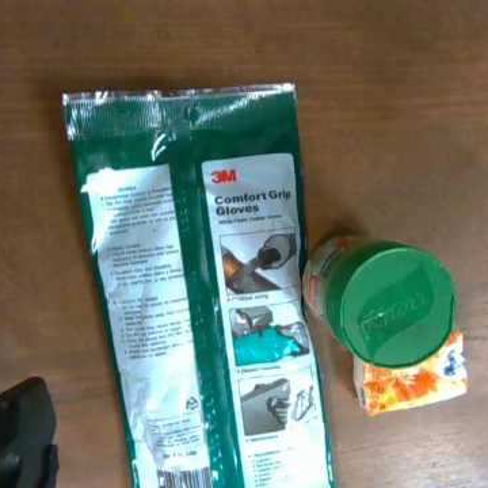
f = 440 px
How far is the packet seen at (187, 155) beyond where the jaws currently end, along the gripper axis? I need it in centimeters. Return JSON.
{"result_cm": 19.8}
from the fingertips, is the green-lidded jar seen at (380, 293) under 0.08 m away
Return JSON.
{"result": false}
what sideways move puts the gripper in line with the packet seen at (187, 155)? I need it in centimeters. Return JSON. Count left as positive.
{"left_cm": 5.5}
